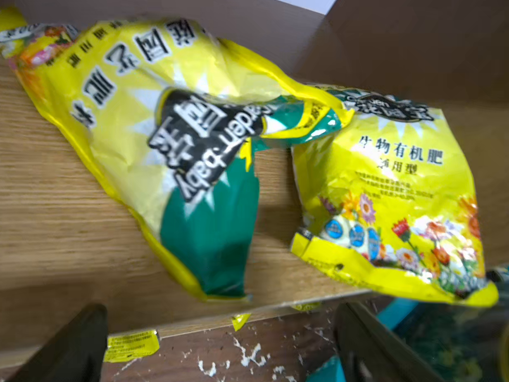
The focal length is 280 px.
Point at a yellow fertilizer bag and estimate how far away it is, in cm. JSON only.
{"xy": [391, 231], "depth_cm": 13.3}
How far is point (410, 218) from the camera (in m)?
0.137
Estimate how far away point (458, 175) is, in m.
0.144
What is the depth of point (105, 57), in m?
0.106
